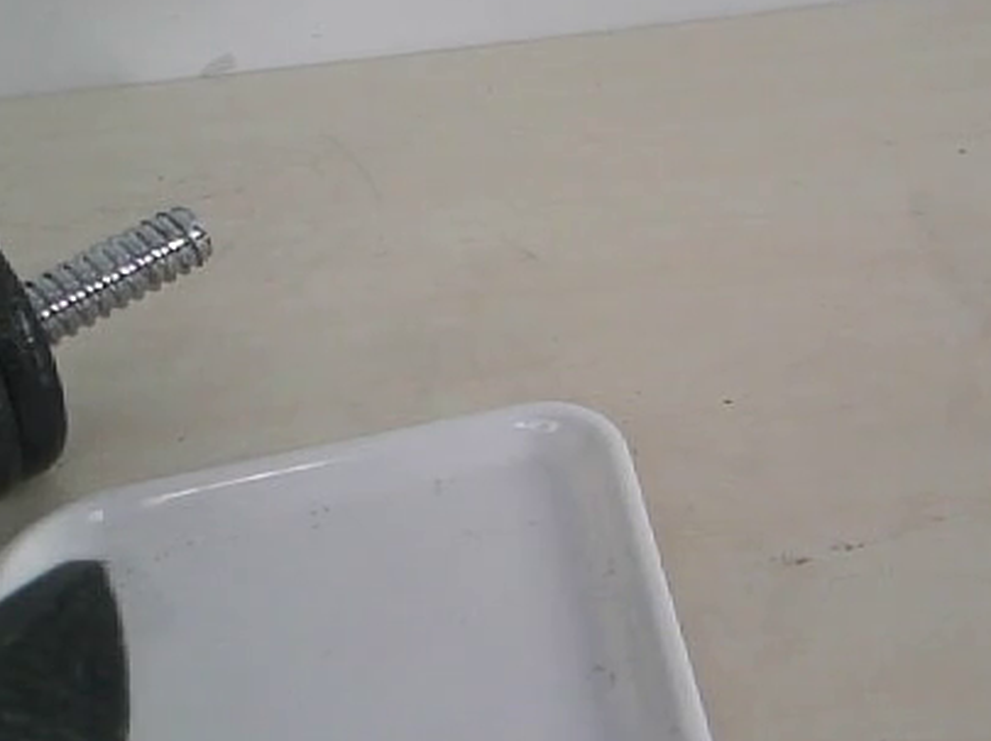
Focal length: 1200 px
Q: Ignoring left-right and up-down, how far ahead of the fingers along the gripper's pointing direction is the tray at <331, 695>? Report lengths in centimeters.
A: 16.4 cm
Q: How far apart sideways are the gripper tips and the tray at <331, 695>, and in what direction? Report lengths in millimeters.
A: 74 mm to the left
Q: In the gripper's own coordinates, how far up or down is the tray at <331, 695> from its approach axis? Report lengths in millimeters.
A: 139 mm down
